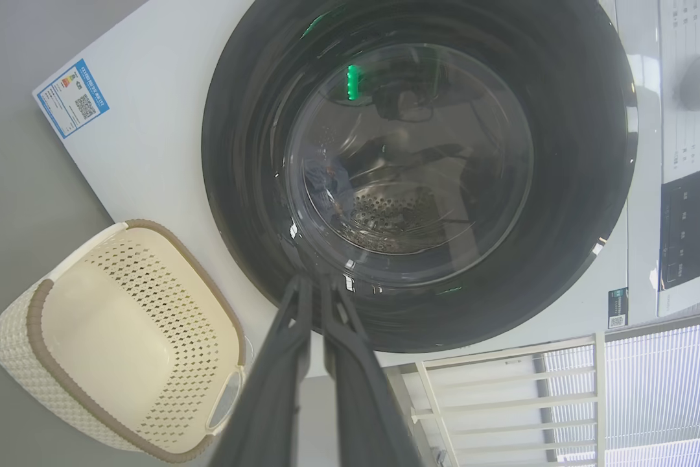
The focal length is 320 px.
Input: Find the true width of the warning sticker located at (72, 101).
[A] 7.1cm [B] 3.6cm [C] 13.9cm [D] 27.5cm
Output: A
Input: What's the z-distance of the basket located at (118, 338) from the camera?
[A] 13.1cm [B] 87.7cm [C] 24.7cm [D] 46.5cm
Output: D
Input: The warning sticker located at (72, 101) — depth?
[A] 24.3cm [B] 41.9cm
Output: B
